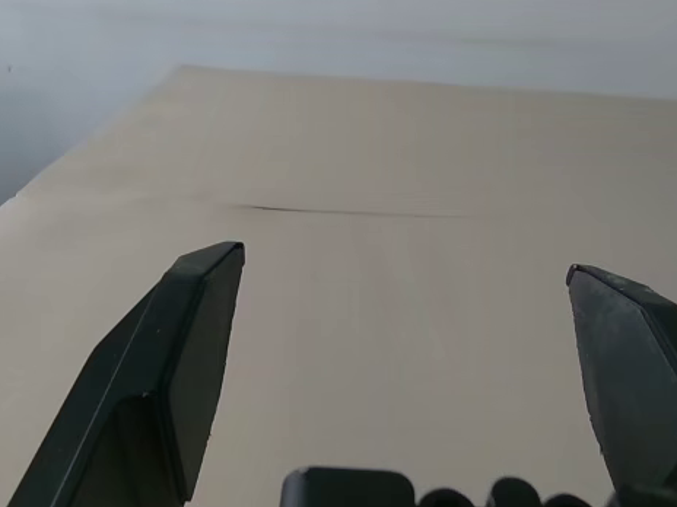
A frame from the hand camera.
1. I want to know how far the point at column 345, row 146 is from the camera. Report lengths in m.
Looks like 0.616m.
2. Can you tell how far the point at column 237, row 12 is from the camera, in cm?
That's 98.4cm.
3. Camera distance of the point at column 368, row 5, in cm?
Around 93.8cm.
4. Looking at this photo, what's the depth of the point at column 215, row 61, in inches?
I'd estimate 40.5in.
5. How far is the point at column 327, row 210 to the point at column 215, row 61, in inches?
It's about 26.6in.
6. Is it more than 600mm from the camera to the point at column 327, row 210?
No
